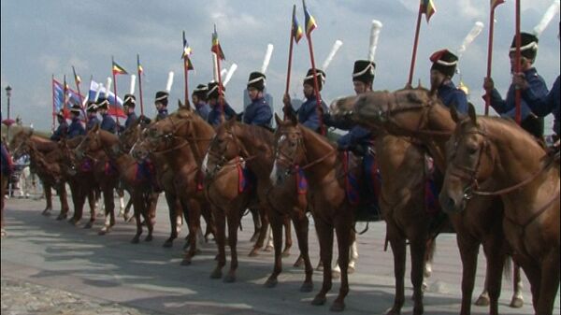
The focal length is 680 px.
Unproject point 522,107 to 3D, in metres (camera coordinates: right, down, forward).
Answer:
(2.46, -0.50, 6.94)

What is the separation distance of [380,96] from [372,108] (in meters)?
0.16

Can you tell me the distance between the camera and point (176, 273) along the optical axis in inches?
449

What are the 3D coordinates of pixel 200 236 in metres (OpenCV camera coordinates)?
(-1.64, 1.63, 14.00)

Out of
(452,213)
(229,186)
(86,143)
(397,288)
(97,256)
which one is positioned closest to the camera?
(452,213)

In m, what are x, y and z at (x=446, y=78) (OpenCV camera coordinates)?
(1.89, -0.90, 7.77)

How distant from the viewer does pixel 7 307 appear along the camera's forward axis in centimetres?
485

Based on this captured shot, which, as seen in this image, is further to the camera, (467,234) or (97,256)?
(97,256)

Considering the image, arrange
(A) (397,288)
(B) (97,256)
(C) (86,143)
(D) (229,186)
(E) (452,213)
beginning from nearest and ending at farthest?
(E) (452,213)
(A) (397,288)
(D) (229,186)
(B) (97,256)
(C) (86,143)

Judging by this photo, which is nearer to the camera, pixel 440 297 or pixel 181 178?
pixel 440 297

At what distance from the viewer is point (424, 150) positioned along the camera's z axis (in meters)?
7.49

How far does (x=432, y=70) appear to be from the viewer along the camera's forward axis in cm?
779

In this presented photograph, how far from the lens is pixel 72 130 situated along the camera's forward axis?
19172 mm

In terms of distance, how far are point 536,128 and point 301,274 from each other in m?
5.13

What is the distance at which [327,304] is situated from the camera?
29.2ft

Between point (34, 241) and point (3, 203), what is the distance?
12.4m

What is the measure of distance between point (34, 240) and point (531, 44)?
1169 centimetres

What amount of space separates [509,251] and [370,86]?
316cm

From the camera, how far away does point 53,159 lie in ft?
61.5

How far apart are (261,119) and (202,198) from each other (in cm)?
198

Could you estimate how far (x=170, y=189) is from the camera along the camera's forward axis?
43.9ft

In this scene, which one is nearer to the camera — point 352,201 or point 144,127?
point 352,201

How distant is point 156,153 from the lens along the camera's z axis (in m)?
12.5
